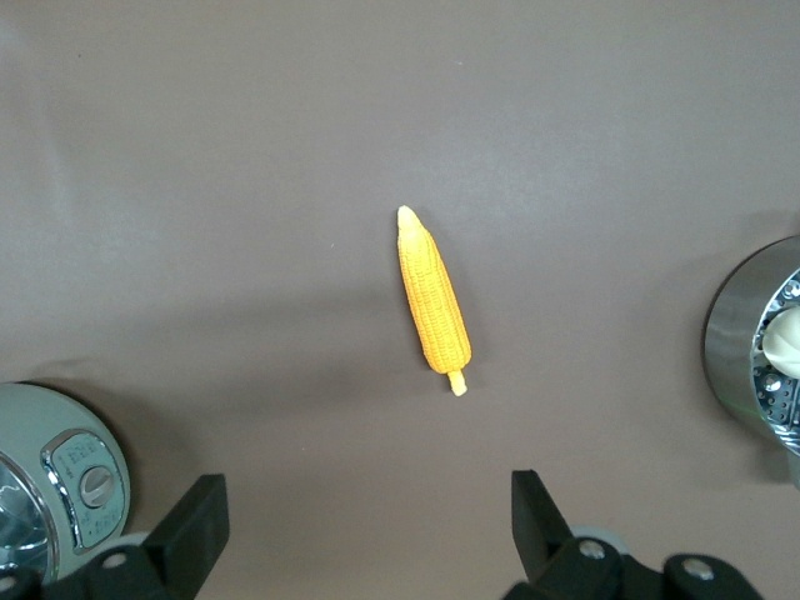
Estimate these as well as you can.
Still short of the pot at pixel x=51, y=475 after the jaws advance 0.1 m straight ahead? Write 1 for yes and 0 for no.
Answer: 1
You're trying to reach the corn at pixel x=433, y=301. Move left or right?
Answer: Right.
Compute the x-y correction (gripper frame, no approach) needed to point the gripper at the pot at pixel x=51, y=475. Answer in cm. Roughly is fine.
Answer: Left: 32 cm, then down: 14 cm.
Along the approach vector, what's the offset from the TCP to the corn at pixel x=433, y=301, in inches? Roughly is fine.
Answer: 13 in.
